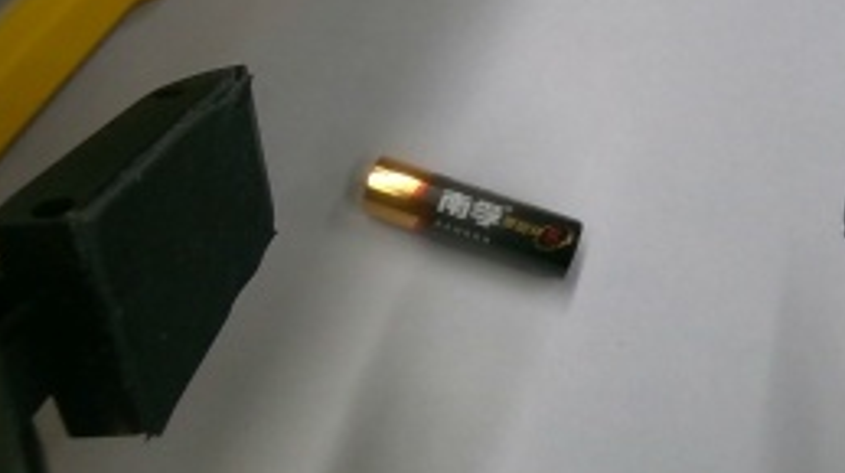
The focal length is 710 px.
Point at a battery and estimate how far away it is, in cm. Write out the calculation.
Location: (455, 210)
Edge pixels: (365, 182), (576, 252)
Span in the image = √((576 − 365)² + (252 − 182)²) = 222 px
Real span ≈ 5.0 cm
Depth = focal length × real span / span in the image = 710 × 5.0 / 222 = 16.0 cm
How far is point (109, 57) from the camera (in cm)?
17.9
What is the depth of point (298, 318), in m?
0.154
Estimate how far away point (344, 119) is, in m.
0.178
